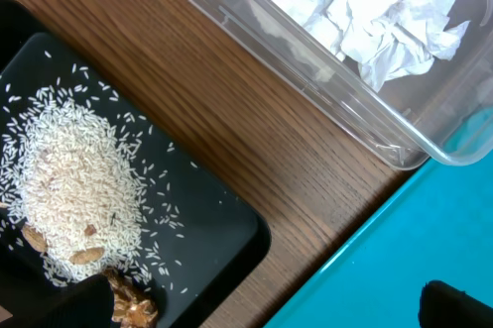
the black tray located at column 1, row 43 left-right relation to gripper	left
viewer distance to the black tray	25.1 centimetres
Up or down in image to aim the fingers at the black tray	up
